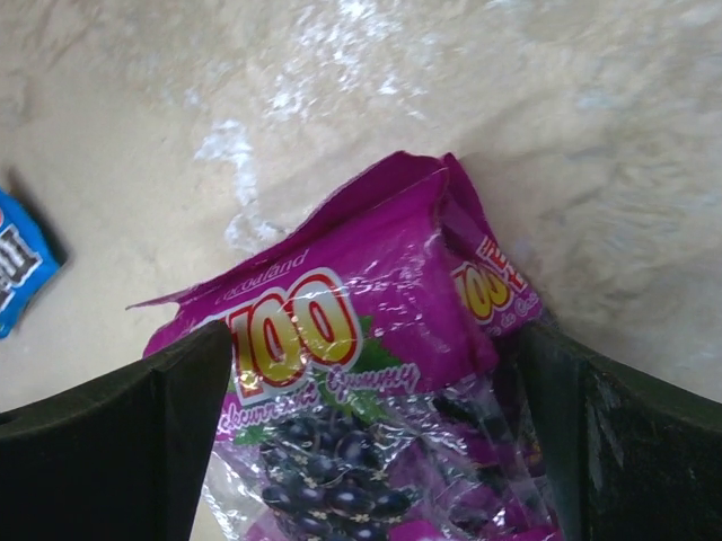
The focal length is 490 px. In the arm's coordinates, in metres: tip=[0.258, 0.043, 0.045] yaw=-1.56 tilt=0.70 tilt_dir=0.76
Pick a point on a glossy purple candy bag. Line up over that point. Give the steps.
Glossy purple candy bag: at (369, 442)
Spot straight below the gripper: (375, 328)
Error right in the picture ≈ 0.012 m
Error up in the picture ≈ -0.023 m
Picture right, in the arm's axes = (cos(yaw), sin(yaw)) = (cos(-1.56), sin(-1.56)) = (0.011, -1.000)
Picture up, in the arm's axes = (-sin(yaw), cos(yaw)) = (1.000, 0.011)
Move = error right * picture right + error up * picture up = 0.012 * (0.011, -1.000) + (-0.023) * (1.000, 0.011) = (-0.023, -0.012) m
New position = tip + move = (0.258, 0.043) + (-0.023, -0.012) = (0.235, 0.031) m
Length of the move = sqrt((-0.023)^2 + (-0.012)^2) = 0.026 m
Already lined up (within 0.02 m)? 0.026 >= 0.02, so no
